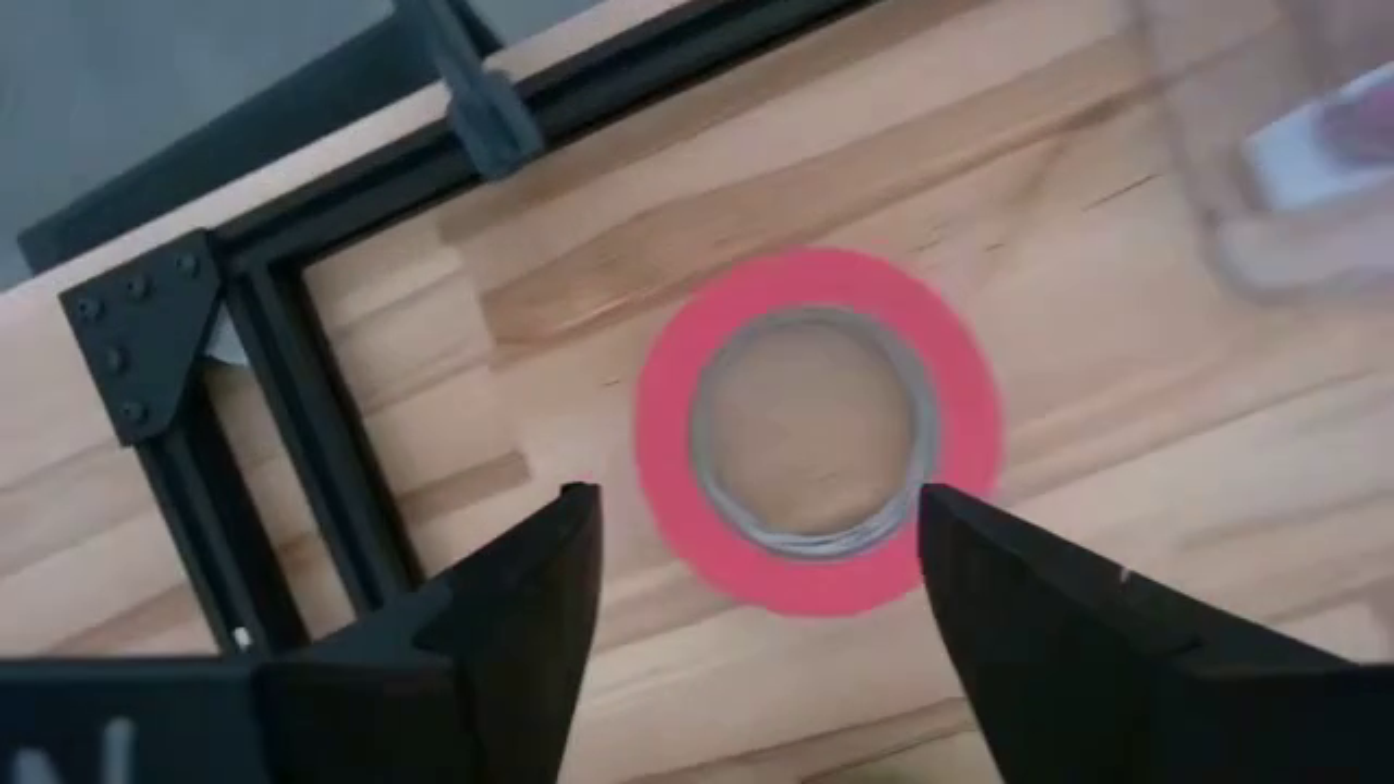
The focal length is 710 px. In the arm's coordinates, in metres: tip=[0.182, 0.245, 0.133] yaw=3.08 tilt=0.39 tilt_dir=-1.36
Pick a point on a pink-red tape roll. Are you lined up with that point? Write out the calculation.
Pink-red tape roll: at (817, 427)
Where the gripper would land: (776, 464)
Error right in the image: about 0.014 m
Error up in the image: about 0.013 m
Image right, in the arm's axes = (cos(yaw), sin(yaw)) = (cos(3.08), sin(3.08)) = (-0.998, 0.062)
Image up, in the arm's axes = (-sin(yaw), cos(yaw)) = (-0.062, -0.998)
Move = error right * image right + error up * image up = 0.014 * (-0.998, 0.062) + 0.013 * (-0.062, -0.998) = (-0.015, -0.012) m
Target = tip + move = (0.182, 0.245) + (-0.015, -0.012) = (0.167, 0.233) m
Length of the move = sqrt((-0.015)^2 + (-0.012)^2) = 0.019 m
Lined up (within 0.02 m)? 0.019 < 0.02, so yes
